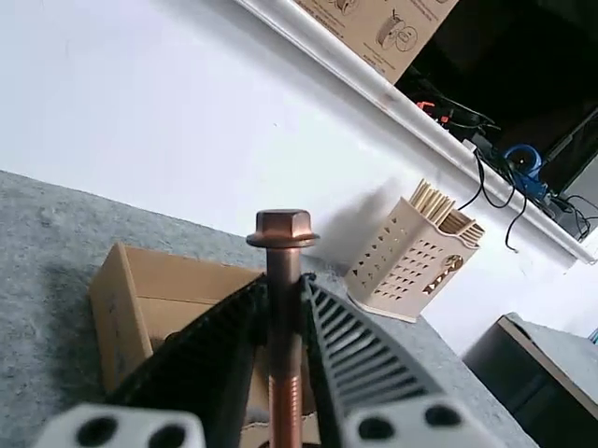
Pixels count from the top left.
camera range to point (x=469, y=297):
37.1 inches.
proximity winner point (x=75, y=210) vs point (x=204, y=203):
Point (x=75, y=210).
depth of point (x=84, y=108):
16.6 inches.
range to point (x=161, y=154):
19.1 inches.
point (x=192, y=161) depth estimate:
20.0 inches.
